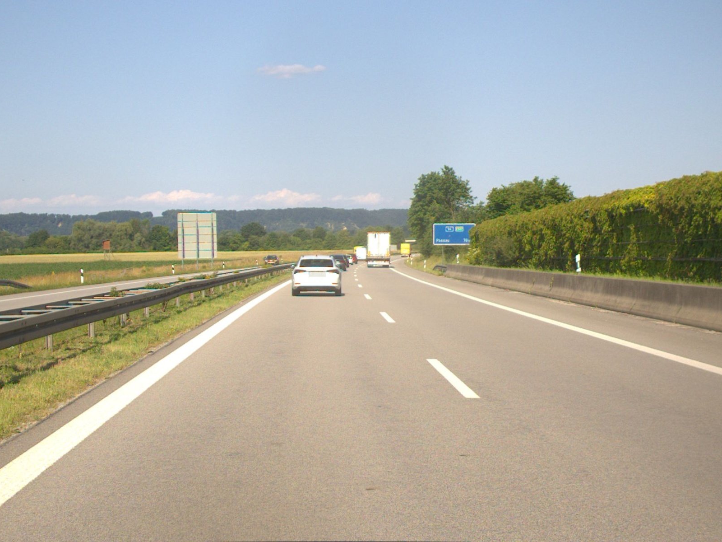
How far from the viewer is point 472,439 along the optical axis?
508 inches

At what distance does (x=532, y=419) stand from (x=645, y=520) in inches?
214

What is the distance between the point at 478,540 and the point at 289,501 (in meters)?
1.73

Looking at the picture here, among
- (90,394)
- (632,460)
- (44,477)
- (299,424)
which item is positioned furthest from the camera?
(90,394)

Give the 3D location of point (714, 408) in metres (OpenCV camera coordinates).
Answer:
(3.55, 1.37, 15.57)

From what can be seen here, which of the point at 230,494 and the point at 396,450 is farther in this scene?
the point at 396,450

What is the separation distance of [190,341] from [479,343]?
4875 mm

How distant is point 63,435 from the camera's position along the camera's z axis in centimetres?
1307

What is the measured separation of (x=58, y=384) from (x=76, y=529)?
29.0 feet

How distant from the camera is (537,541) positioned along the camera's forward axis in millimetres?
8438

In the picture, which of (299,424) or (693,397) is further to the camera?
(693,397)

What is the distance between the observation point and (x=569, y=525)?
29.5 ft

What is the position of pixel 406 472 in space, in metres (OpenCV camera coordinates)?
(0.32, 1.42, 11.02)

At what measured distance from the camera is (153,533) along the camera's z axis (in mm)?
8664

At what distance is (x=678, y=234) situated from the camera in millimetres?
45235

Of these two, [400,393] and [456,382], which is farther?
[456,382]

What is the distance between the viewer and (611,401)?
53.5ft

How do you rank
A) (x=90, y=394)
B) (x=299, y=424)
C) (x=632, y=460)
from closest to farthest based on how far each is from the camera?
1. (x=632, y=460)
2. (x=299, y=424)
3. (x=90, y=394)

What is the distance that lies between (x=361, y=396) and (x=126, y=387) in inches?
109

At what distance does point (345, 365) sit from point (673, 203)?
25.2 metres

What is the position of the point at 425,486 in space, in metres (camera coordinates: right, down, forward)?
(0.44, 1.44, 10.40)

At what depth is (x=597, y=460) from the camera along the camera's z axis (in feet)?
38.2

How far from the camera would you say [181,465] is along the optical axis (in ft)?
37.4
